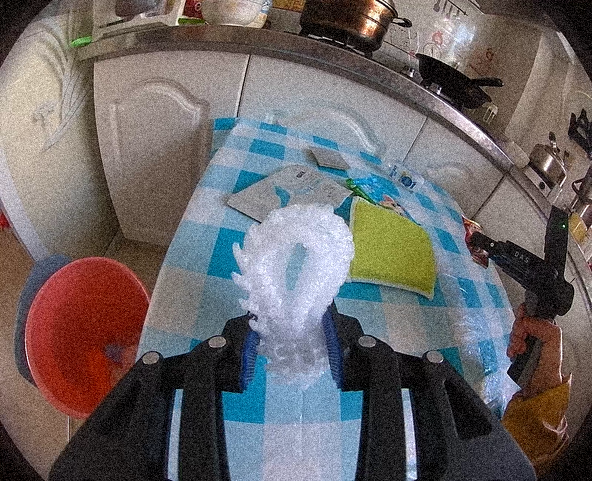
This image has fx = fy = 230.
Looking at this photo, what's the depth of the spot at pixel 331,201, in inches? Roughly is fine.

11 inches

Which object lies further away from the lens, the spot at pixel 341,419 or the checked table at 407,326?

the checked table at 407,326

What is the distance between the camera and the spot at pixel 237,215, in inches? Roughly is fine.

9 inches

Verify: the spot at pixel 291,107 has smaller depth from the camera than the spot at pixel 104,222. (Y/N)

Y

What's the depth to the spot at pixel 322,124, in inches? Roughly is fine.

17 inches

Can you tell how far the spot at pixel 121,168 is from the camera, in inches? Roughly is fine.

19 inches

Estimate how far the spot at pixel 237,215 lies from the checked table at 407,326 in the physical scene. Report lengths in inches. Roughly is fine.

8 inches

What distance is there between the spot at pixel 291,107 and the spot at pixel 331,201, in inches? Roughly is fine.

10 inches

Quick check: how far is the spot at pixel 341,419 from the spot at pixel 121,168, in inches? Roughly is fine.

28 inches

